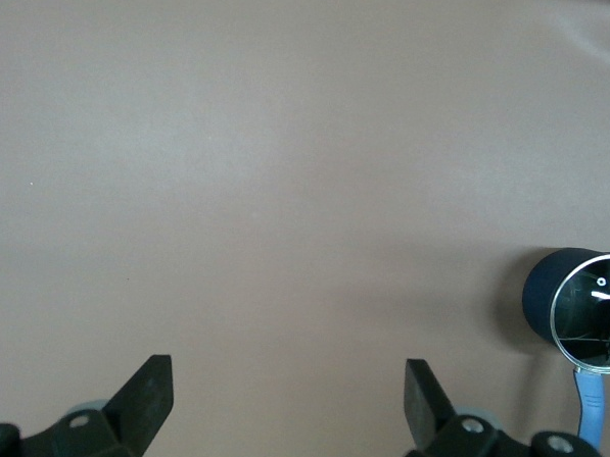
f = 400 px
Where in the image can you see a pot?
(581, 309)
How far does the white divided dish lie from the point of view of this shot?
Can't see any white divided dish
Depth to point (430, 154), please.
Roughly 60.6cm
How far back from the lens is point (188, 280)?
Roughly 62.7cm
